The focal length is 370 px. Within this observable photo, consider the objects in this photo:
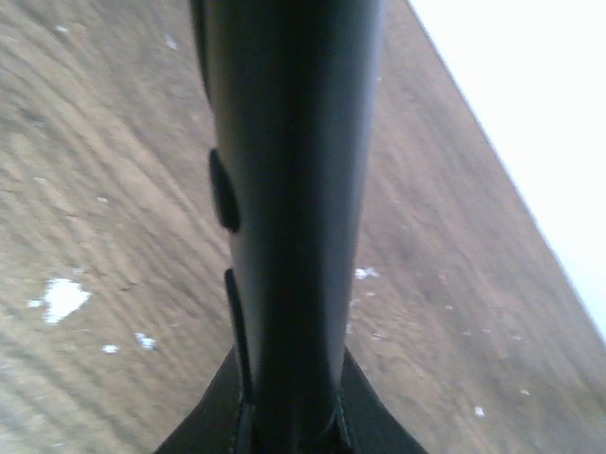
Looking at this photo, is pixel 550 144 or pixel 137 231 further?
pixel 550 144

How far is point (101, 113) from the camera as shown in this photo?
0.200 metres

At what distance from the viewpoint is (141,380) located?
18.3cm

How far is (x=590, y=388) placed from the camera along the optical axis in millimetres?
464

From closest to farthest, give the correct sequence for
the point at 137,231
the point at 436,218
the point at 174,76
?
the point at 137,231 < the point at 174,76 < the point at 436,218

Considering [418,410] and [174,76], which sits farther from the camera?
[418,410]

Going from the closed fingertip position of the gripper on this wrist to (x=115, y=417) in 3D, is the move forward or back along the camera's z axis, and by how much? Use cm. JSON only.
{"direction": "forward", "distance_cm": 7.8}

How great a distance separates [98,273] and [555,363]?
48.8 centimetres

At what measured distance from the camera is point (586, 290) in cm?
53.4

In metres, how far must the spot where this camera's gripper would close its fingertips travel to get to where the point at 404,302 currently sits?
0.228

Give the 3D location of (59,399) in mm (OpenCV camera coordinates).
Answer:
(-108, 77, 163)

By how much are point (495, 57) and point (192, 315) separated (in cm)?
44.6

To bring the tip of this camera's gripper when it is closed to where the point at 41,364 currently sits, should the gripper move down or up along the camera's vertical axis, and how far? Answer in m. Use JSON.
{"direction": "down", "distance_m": 0.027}

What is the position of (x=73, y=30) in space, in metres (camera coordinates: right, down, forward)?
(-0.126, -0.108, 0.201)

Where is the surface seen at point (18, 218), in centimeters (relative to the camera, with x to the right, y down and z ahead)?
(-13.1, -0.4, 16.9)

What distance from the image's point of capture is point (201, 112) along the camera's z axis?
0.773 feet

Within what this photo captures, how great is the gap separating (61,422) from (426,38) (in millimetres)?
474

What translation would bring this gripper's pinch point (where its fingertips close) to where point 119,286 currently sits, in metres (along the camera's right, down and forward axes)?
(-0.094, -0.004, 0.092)

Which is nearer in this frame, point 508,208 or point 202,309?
point 202,309

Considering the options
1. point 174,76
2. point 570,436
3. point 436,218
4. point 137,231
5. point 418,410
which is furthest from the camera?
point 570,436

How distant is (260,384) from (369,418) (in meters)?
0.019

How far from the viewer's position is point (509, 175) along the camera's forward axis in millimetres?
503

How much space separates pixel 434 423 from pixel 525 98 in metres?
0.381

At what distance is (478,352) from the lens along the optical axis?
0.347m

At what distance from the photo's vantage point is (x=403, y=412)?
0.912ft

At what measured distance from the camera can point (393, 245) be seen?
31.2 centimetres

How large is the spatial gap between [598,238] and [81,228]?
586 mm
